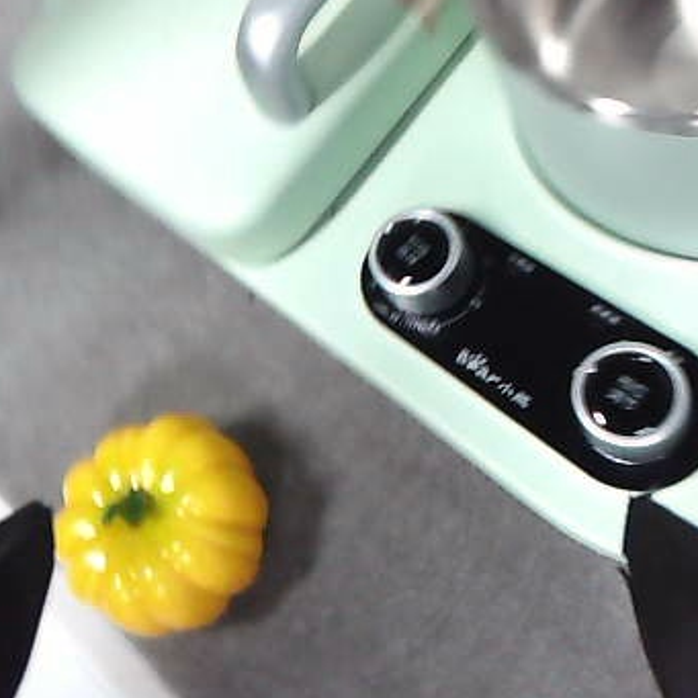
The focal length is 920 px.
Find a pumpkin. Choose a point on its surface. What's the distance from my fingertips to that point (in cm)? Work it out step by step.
Where the fingertips would meet: pixel (345, 530), depth ≈ 12.3 cm
Pumpkin: pixel (160, 522), depth ≈ 33.5 cm
Forward = object depth − fingertip depth = 33.5 − 12.3 = 21.2 cm
Right of the fingertips ≈ -6.5 cm
Down from the fingertips ≈ 4.8 cm
Straight-line distance = √(forward² + right² + down²) = √(21.2² + (-6.5)² + 4.8²) = 22.7 cm
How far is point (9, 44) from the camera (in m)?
0.540
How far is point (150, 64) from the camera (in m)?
0.369
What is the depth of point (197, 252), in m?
0.439
